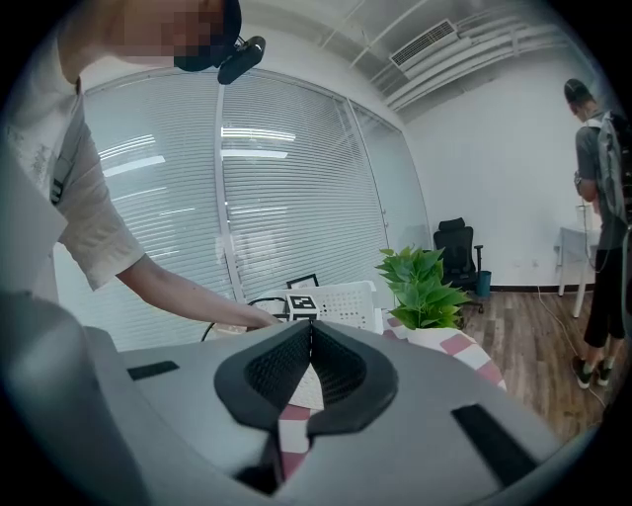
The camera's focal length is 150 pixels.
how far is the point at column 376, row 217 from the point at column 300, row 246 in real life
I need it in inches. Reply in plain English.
Close to 26.8 inches.
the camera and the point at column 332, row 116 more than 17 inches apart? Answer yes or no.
Yes
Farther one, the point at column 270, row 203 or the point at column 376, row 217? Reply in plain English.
I think the point at column 376, row 217.
